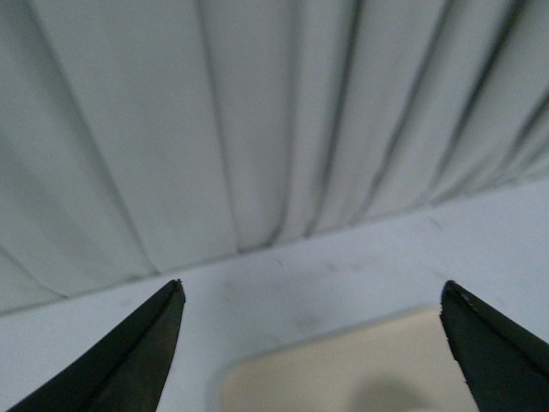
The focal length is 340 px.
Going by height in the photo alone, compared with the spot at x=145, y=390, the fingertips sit higher.
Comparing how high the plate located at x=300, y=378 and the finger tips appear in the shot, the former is lower.
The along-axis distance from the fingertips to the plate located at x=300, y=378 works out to 13 cm.
